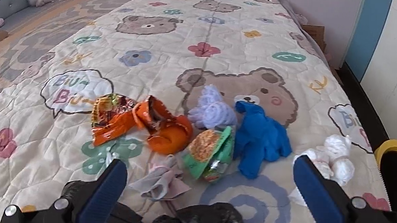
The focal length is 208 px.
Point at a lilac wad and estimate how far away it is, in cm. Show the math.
Position in the image: (212, 110)
Endpoints: (194, 125), (225, 102)
Span in the image = √((225 − 194)² + (125 − 102)²) = 39 px
True span ≈ 5.6 cm
Depth = focal length × true span / span in the image = 208 × 5.6 / 39 = 29.9 cm
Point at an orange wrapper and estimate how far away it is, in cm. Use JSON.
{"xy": [155, 124], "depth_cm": 25.7}
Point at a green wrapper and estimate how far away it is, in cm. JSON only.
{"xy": [211, 150], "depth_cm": 24.3}
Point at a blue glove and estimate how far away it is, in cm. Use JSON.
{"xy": [259, 138], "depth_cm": 27.7}
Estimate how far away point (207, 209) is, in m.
0.18
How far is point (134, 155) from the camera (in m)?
0.26
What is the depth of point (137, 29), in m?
0.63
